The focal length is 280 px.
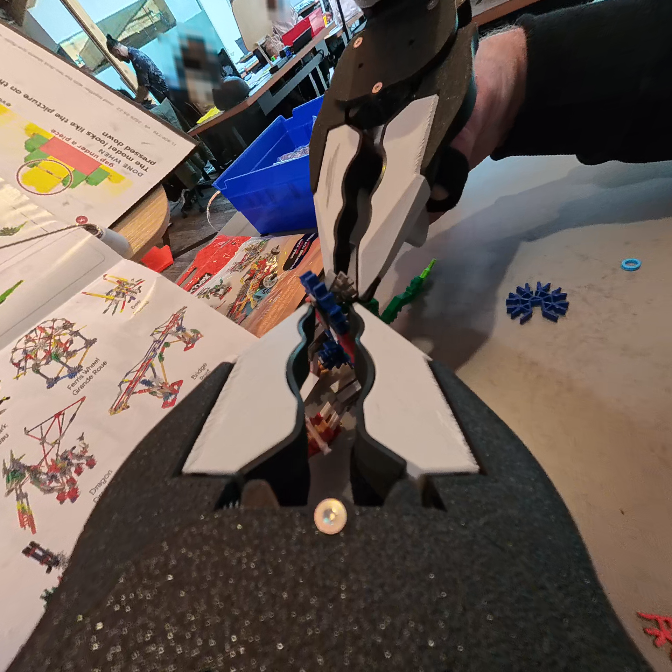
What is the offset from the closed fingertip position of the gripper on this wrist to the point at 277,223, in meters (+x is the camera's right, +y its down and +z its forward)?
(-0.095, -0.166, 0.301)

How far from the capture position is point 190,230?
3255 mm

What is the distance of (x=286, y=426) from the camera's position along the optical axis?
7.2cm

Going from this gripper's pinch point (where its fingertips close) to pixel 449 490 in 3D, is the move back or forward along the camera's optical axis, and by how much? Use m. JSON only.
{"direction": "back", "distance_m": 0.093}

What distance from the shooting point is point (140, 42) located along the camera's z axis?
14.764 ft

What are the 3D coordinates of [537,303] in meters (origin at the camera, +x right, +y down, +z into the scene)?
(0.151, -0.024, 0.211)

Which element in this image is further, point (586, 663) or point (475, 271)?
point (475, 271)

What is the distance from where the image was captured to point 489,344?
0.212 metres

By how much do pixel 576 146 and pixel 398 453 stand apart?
0.267 meters

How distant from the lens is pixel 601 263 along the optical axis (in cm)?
21.0

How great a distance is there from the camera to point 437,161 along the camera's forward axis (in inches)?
5.30

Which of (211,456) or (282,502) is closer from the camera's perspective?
(211,456)

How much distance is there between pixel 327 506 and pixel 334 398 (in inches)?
4.52

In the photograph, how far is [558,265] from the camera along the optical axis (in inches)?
8.82

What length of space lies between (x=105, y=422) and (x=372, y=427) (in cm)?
13.1

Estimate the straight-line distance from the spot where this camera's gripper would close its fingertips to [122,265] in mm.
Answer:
130

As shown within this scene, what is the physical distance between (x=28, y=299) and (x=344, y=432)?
0.681 ft

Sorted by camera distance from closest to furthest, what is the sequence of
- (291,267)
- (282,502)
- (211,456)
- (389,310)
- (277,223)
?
(211,456) < (282,502) < (389,310) < (291,267) < (277,223)

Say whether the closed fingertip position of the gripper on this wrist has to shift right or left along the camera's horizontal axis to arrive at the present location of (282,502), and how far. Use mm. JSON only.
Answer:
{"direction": "left", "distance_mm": 36}

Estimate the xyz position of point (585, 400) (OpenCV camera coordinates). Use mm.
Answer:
(148, 38, 167)

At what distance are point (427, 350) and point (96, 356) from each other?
0.213 m

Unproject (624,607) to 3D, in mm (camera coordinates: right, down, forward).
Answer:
(123, 116, 121)

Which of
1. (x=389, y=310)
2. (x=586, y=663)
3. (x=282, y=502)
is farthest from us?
(x=389, y=310)

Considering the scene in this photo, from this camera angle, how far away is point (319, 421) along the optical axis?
157mm

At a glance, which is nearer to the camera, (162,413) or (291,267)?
(162,413)

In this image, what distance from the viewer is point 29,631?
109mm
